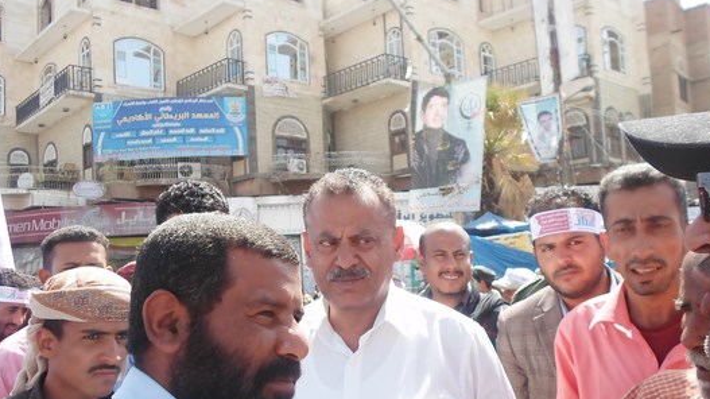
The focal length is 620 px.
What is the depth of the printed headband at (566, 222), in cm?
147.0
